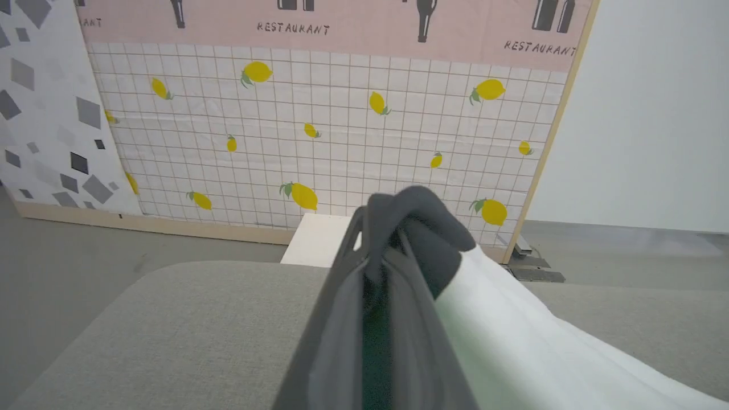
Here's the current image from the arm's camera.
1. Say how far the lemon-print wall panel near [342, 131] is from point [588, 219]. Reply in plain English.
About 981 millimetres.
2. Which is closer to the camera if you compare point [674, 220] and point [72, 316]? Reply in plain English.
That's point [72, 316].
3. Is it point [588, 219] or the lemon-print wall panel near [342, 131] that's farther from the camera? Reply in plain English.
Point [588, 219], by depth.
